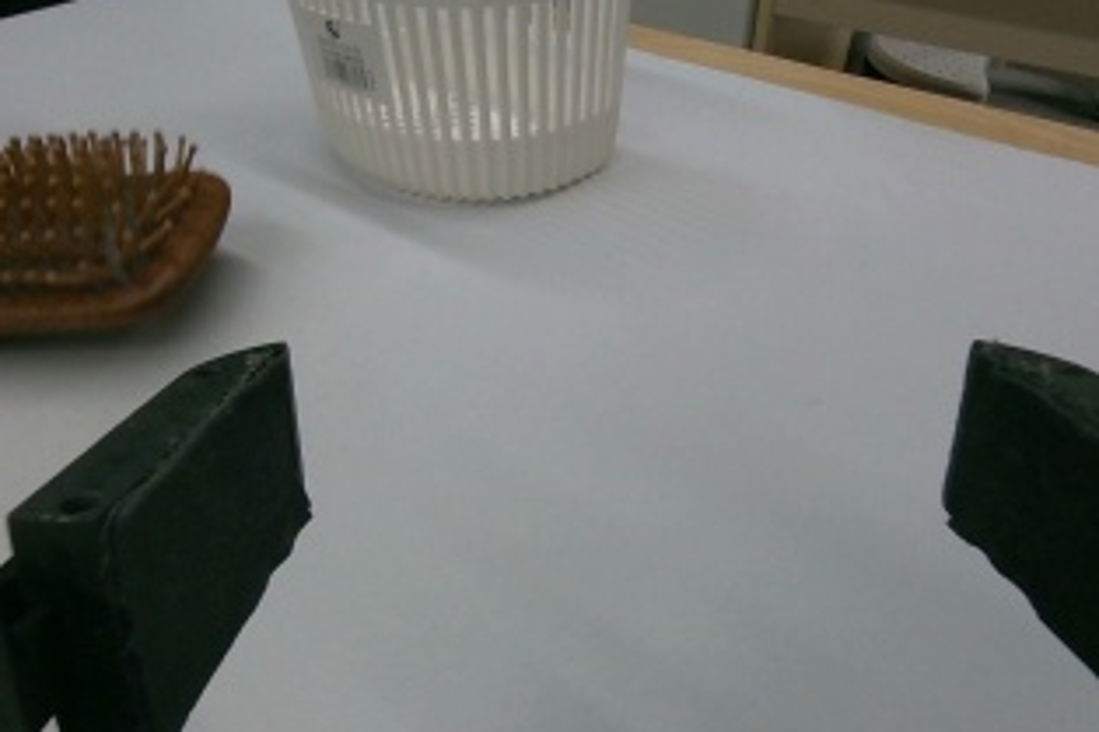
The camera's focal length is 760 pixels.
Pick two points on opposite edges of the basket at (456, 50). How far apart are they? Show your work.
True size ~ 13.0 cm
Edge pixels: (306, 56), (624, 56)
Size in pixels = 624 - 306 = 318 px
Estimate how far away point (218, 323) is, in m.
0.262
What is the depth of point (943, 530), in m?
0.194
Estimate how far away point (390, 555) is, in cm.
19.0
